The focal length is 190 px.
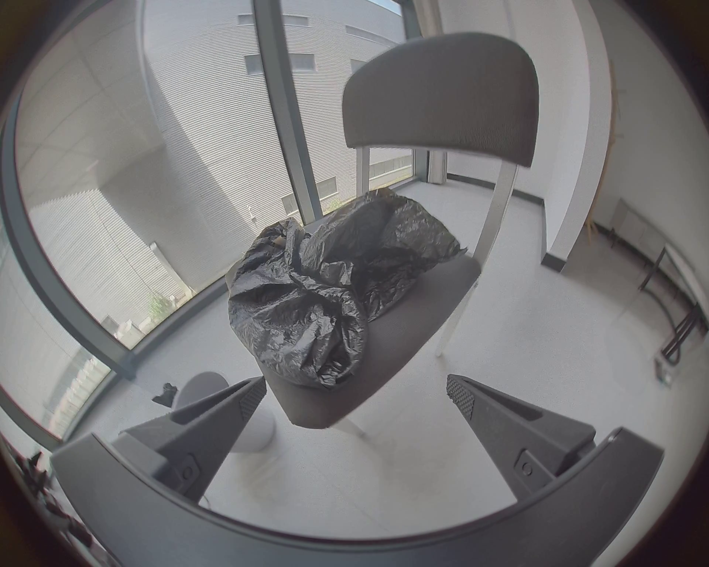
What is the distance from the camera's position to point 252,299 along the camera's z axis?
0.781ft

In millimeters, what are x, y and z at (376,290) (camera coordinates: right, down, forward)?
(28, 8, 236)

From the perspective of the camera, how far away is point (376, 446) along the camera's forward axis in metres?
0.420

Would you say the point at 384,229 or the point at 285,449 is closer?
the point at 384,229

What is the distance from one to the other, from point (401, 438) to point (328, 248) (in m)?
0.533

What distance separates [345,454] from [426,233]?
0.573m

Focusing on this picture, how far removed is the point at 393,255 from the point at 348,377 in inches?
5.79

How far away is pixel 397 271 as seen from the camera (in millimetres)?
239

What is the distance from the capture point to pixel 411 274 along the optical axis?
0.775ft

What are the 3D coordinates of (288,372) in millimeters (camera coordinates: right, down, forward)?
(-58, 79, 157)

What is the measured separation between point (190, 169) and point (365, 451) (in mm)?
1258

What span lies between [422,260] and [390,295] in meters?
0.058

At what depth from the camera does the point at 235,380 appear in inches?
23.53

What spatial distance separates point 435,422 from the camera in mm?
439

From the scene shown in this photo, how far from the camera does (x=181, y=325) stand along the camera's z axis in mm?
827

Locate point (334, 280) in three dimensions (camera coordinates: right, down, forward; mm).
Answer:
(-21, -4, 218)

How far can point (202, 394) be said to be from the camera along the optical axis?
1.340 feet

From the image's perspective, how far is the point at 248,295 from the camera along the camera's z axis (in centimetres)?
23.8

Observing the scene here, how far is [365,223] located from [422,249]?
0.226 feet

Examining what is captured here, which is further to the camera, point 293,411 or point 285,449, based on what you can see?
point 285,449
